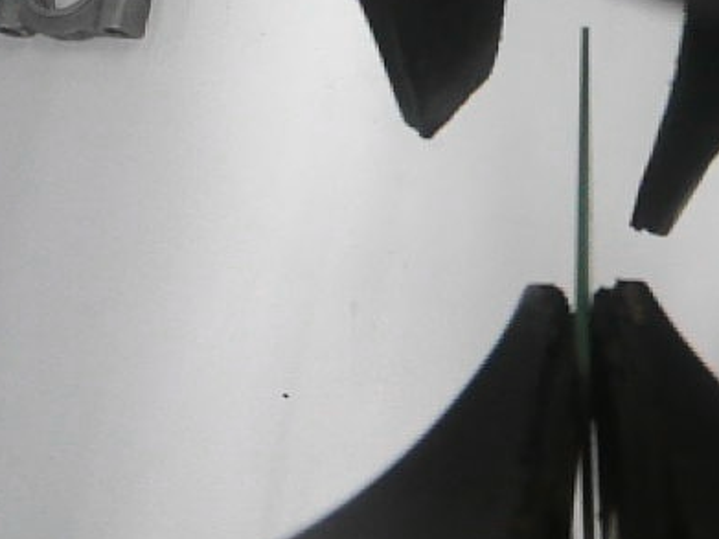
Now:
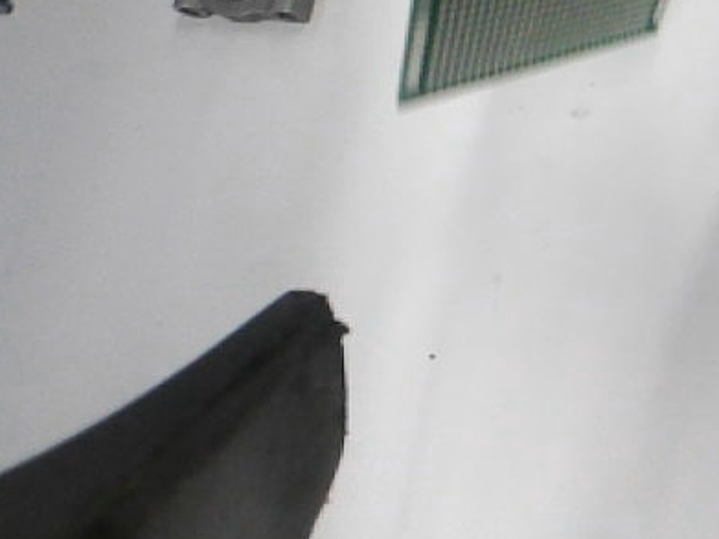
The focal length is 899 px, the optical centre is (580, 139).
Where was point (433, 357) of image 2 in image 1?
[286, 397]
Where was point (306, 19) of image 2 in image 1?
[138, 34]
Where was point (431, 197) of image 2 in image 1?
[281, 221]
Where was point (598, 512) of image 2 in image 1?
out of view
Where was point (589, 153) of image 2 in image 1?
[447, 167]
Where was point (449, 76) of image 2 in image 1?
moved
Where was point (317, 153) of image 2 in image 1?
[156, 179]
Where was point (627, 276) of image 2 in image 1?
[490, 295]
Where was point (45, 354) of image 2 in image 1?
out of view
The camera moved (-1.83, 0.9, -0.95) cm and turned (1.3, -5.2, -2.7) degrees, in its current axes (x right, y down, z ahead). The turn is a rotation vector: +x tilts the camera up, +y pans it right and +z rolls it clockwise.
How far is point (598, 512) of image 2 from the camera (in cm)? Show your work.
Match in image 1: out of view, so can't triangulate
Estimated depth ≈ 25.1 cm
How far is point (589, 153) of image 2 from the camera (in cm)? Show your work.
Match in image 1: (447, 167)
Lens distortion: small
With the camera's turn undone = (447, 167) rotated by (-1.3, 5.2, 2.7) degrees = (528, 183)
Shift in x = 528 - 589 = -61 px
Pixels from centre = 528 - 580 = -52 px
Depth = (focal length · move right - pixels from centre · move ahead) / shift = (899 · (-1.83) - (-52) · (-0.95)) / (-61) = (-1645.17 - 49.4) / (-61) = -1694.57 / (-61) = 27.8 cm
